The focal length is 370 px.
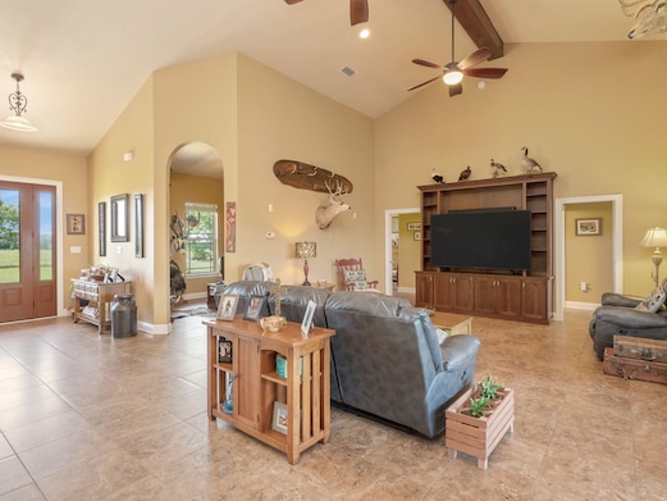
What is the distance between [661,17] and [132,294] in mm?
6665

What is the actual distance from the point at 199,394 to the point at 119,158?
15.5ft

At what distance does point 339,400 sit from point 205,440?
39.4 inches

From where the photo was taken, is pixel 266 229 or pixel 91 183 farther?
pixel 91 183

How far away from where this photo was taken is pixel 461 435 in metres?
2.24

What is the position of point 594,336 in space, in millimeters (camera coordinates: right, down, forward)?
(3023, 995, 4205)

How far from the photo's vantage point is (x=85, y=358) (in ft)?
14.3

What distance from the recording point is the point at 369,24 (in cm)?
526

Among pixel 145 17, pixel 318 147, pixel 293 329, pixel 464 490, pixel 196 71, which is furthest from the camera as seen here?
pixel 318 147

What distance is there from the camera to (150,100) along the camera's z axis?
17.8ft

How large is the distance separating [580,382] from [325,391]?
270 centimetres

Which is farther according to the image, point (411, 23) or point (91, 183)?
point (91, 183)

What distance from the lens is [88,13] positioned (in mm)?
4035

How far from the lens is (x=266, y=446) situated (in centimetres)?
246

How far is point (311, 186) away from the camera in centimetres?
658

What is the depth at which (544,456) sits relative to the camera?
7.57 feet

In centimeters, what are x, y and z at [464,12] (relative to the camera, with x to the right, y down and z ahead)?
(182, -331, 511)

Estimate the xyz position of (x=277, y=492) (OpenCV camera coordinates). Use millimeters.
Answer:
(-308, 1327, 1993)

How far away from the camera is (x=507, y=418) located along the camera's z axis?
2479 millimetres

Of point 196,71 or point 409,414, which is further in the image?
point 196,71

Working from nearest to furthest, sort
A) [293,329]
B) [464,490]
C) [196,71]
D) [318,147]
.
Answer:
1. [464,490]
2. [293,329]
3. [196,71]
4. [318,147]

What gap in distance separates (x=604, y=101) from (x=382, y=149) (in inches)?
160

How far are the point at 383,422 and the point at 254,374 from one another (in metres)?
1.05
